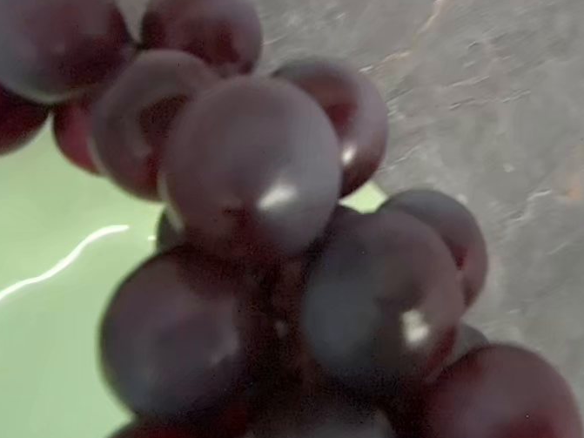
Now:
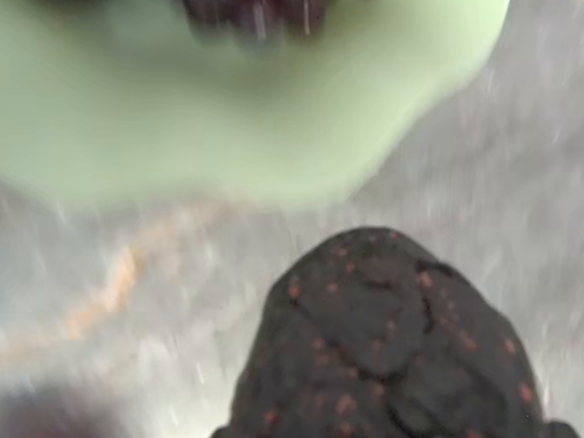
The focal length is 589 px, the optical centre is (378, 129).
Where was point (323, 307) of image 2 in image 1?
moved
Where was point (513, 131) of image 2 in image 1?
out of view
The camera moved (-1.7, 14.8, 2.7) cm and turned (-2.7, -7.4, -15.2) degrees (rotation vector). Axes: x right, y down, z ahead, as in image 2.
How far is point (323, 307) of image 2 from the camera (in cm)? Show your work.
Match in image 1: it moved, so can't triangulate
Depth: about 7.3 cm
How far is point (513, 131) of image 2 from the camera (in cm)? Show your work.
Match in image 1: out of view, so can't triangulate
Depth: about 27.5 cm
